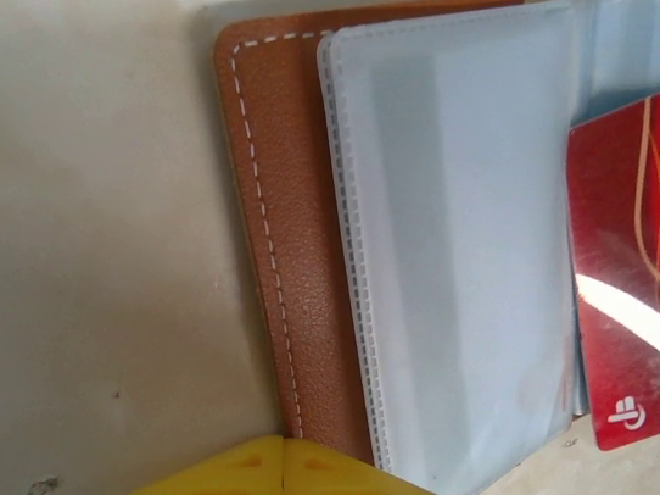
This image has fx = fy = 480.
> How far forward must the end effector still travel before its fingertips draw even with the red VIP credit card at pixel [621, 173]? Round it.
3 centimetres
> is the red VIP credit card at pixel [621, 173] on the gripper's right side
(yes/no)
Yes
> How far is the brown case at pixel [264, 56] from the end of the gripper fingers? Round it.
7 centimetres
